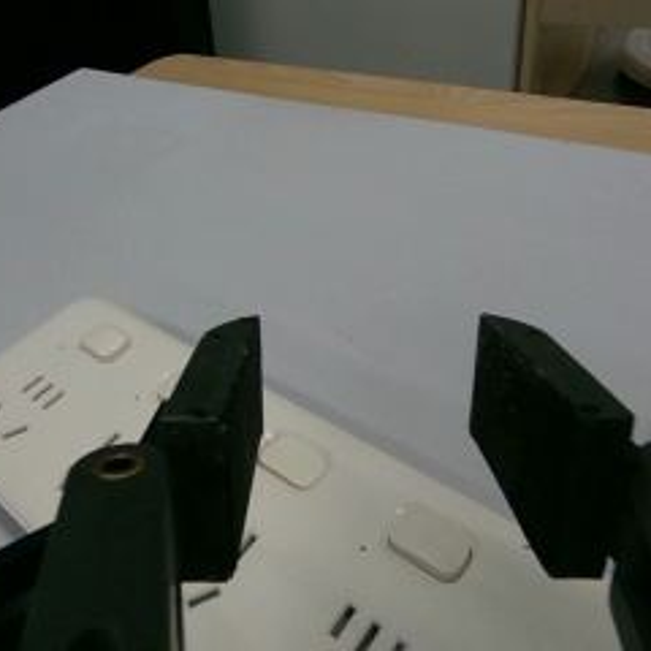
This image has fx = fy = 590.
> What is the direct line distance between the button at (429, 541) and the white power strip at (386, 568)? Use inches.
0.5
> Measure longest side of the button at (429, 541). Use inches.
0.7
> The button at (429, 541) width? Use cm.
1.2
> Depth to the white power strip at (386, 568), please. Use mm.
131
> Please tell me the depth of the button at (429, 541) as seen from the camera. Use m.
0.132
